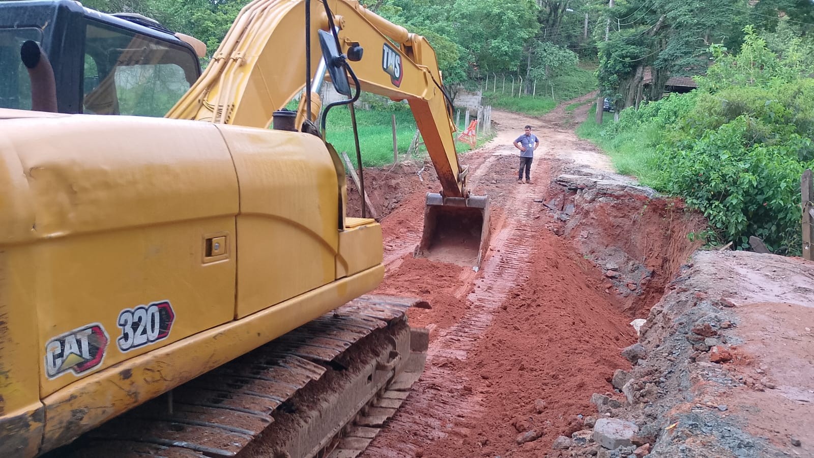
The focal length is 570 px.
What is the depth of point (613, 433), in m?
3.480
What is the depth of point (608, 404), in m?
4.273
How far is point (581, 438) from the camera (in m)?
3.750
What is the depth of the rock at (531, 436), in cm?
407.8
